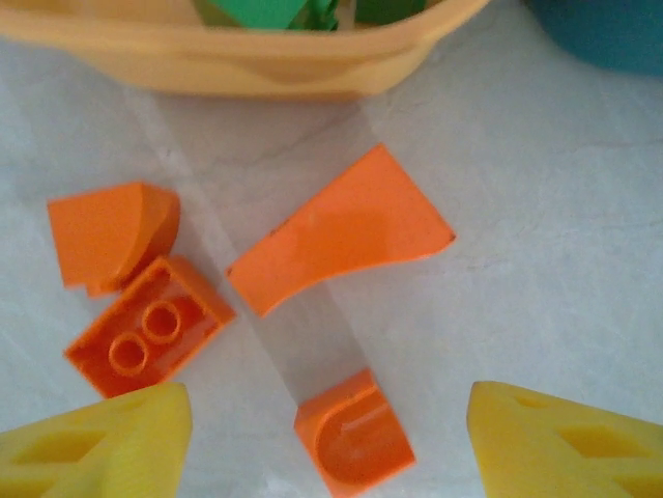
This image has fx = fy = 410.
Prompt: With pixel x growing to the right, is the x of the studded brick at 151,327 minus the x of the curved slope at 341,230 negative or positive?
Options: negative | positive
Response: negative

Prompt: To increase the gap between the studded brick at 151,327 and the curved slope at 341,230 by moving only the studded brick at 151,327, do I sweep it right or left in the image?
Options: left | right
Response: left

